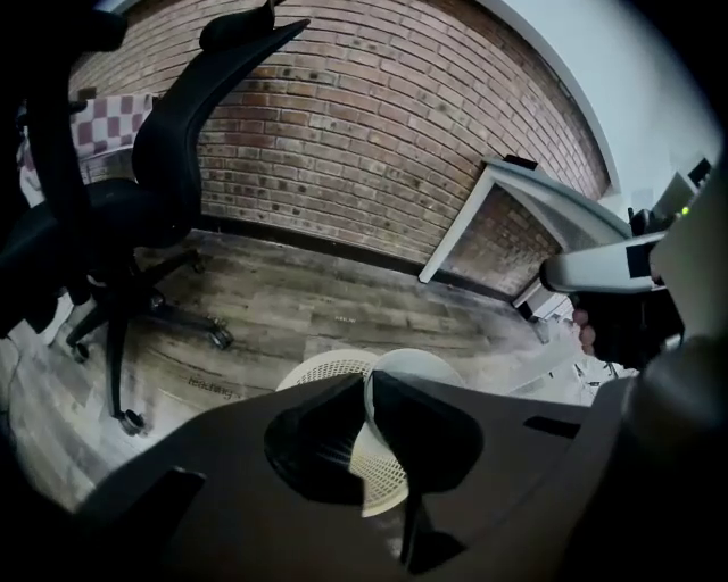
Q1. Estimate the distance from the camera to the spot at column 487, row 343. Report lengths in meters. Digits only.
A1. 0.856

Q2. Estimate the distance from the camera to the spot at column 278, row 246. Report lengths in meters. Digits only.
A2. 0.838

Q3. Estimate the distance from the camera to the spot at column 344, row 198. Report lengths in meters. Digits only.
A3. 0.730

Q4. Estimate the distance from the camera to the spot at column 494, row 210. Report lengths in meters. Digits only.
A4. 0.772

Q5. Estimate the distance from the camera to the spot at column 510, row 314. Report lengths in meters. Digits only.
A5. 1.208

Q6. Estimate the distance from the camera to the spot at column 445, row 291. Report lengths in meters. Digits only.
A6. 1.071

